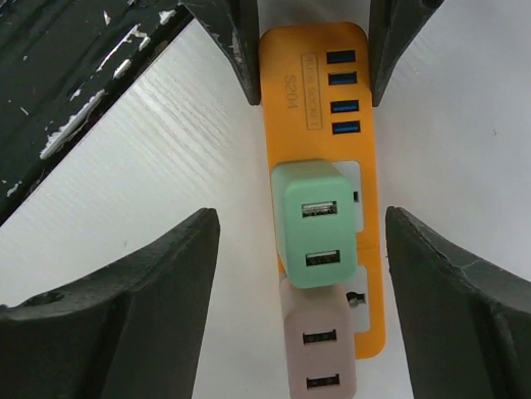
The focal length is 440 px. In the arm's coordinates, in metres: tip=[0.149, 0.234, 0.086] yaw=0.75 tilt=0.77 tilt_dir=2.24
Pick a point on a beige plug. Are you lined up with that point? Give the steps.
Beige plug: at (315, 349)
Spot straight below the gripper: (299, 213)
Offset right in the picture ≈ 0.006 m
Offset up in the picture ≈ -0.052 m
Picture right, in the arm's axes = (cos(yaw), sin(yaw)) = (cos(0.75), sin(0.75)) = (0.732, 0.682)
Picture up, in the arm's axes = (-sin(yaw), cos(yaw)) = (-0.682, 0.732)
Move = offset right × picture right + offset up × picture up = 0.006 × (0.732, 0.682) + (-0.052) × (-0.682, 0.732) = (0.040, -0.034) m
New position = tip + move = (0.149, 0.234) + (0.040, -0.034) = (0.189, 0.200) m
Length of the move = √(0.040² + (-0.034)²) = 0.052 m
Lined up (within 0.02 m)? 0.052 ≥ 0.02, so no
